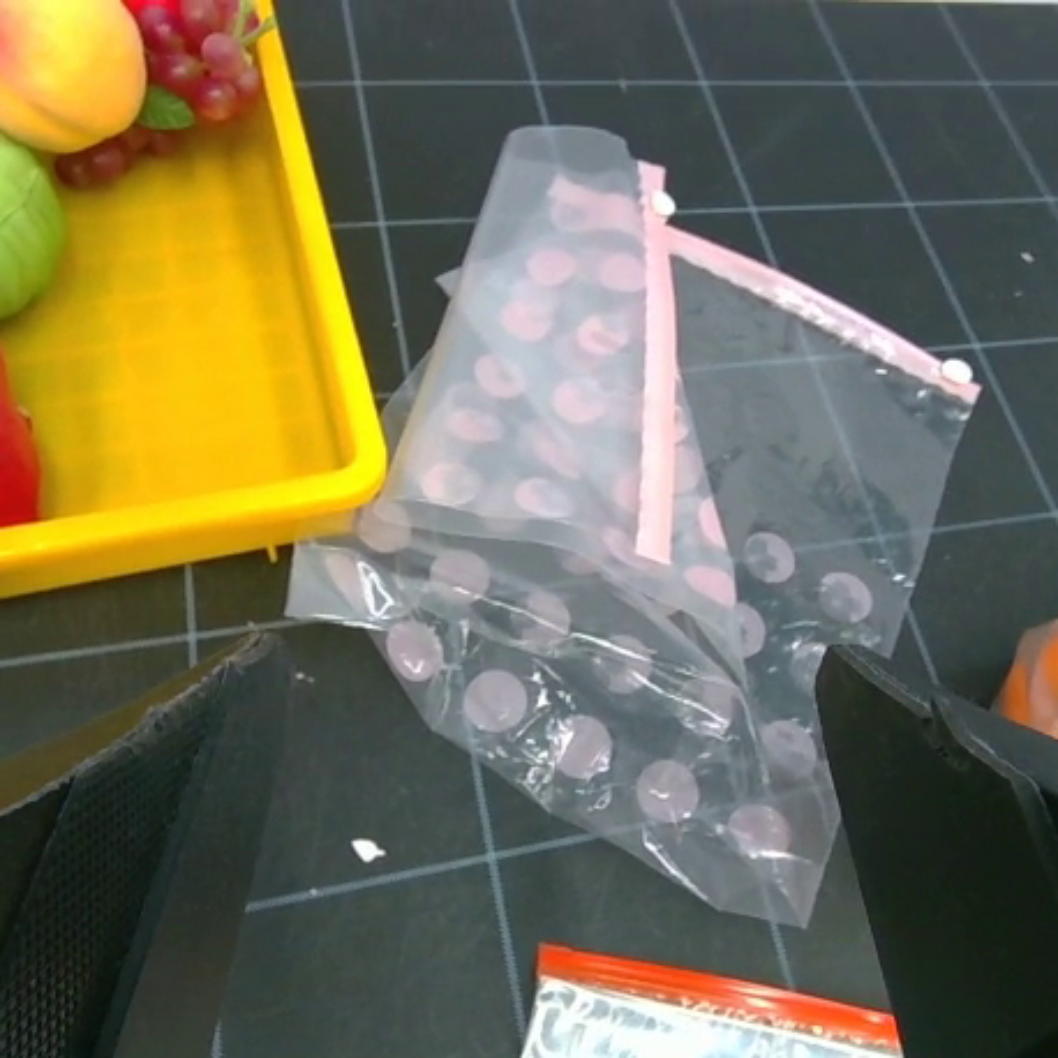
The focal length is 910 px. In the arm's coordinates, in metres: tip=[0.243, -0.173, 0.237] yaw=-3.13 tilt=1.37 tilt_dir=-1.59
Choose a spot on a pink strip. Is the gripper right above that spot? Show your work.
Pink strip: pixel (657, 440)
Spot straight below the gripper: (461, 881)
Offset right in the picture ≈ 0.078 m
Offset up in the picture ≈ 0.191 m
Picture right, in the arm's axes = (cos(yaw), sin(yaw)) = (cos(-3.13), sin(-3.13)) = (-1.000, -0.012)
Picture up, in the arm's axes = (-sin(yaw), cos(yaw)) = (0.012, -1.000)
Move = offset right × picture right + offset up × picture up = 0.078 × (-1.000, -0.012) + 0.191 × (0.012, -1.000) = (-0.076, -0.192) m
New position = tip + move = (0.243, -0.173) + (-0.076, -0.192) = (0.167, -0.365) m
Length of the move = √((-0.076)² + (-0.192)²) = 0.206 m
Lined up (within 0.02 m)? 0.206 ≥ 0.02, so no
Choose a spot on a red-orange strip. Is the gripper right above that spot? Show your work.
Red-orange strip: pixel (717, 992)
Spot straight below the gripper: (461, 881)
Offset right in the picture ≈ 0.097 m
Offset up in the picture ≈ -0.038 m
Picture right, in the arm's axes = (cos(yaw), sin(yaw)) = (cos(-3.13), sin(-3.13)) = (-1.000, -0.012)
Picture up, in the arm's axes = (-sin(yaw), cos(yaw)) = (0.012, -1.000)
Move = offset right × picture right + offset up × picture up = 0.097 × (-1.000, -0.012) + (-0.038) × (0.012, -1.000) = (-0.097, 0.037) m
New position = tip + move = (0.243, -0.173) + (-0.097, 0.037) = (0.146, -0.136) m
Length of the move = √((-0.097)² + 0.037²) = 0.104 m
Lined up (within 0.02 m)? 0.104 ≥ 0.02, so no
